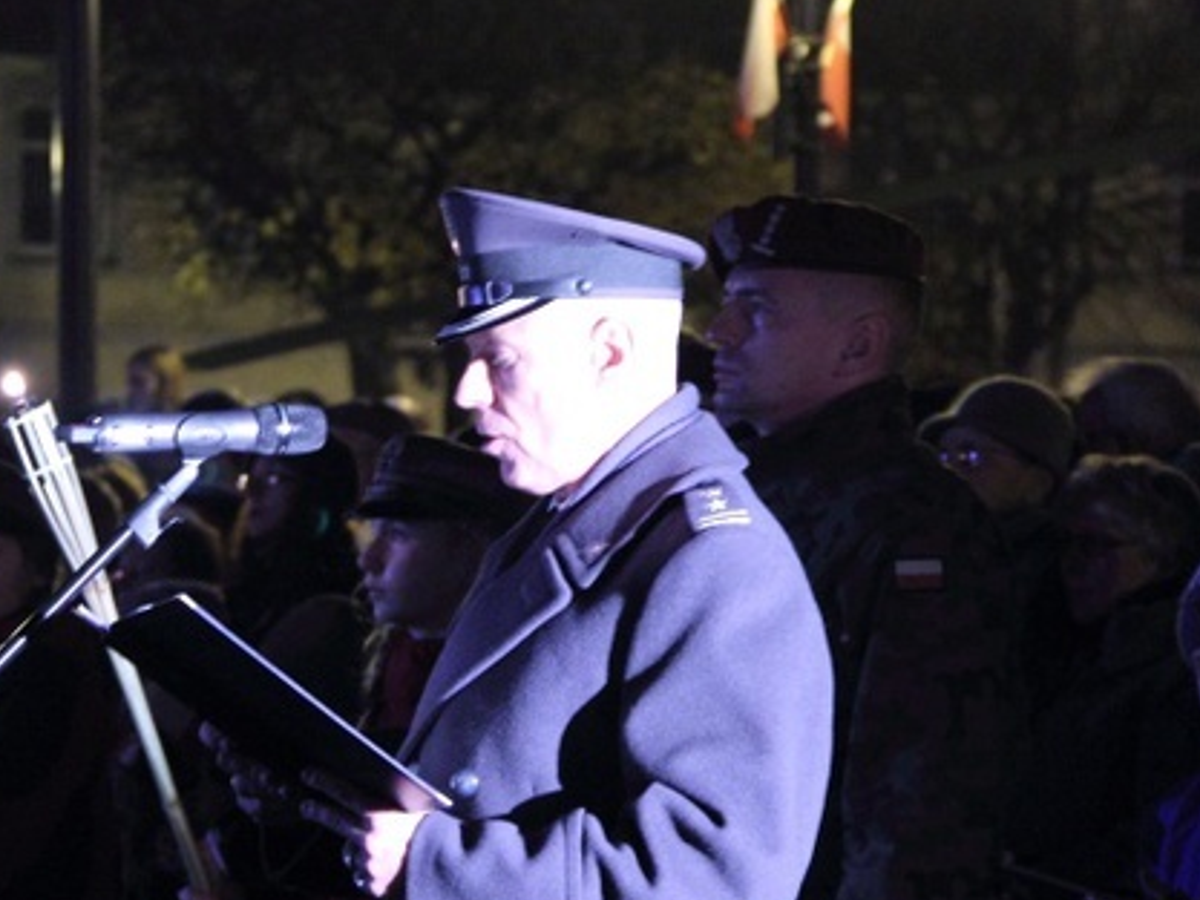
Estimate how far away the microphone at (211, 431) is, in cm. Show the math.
Opposite edges: (63, 435), (329, 429)
Physical size across the line of sight ≈ 34.4 cm
Size in the image = √((329 − 63)² + (435 − 429)²) = 266 px
Focal length ≈ 3300 px
Distance from the camera = focal length × physical size / size in the image = 3300 × 34.4 / 266 = 426.8 cm
